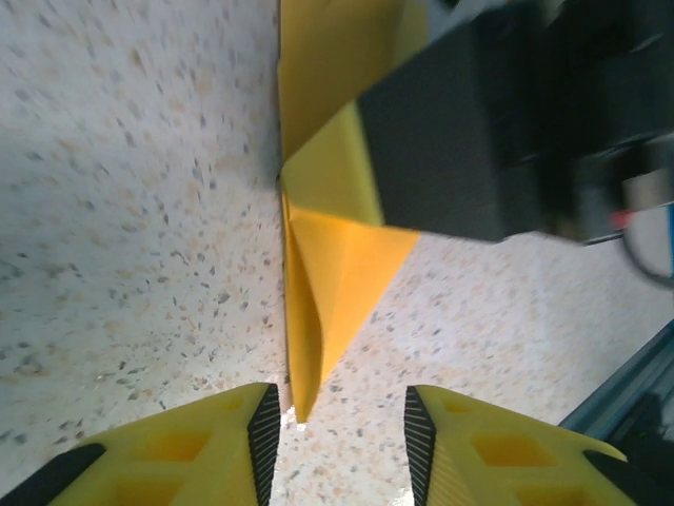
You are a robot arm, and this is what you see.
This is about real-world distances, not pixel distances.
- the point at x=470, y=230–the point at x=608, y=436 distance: 0.348 metres
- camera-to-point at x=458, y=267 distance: 0.223 metres
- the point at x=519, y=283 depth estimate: 0.264 metres
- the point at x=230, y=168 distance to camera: 0.141 metres
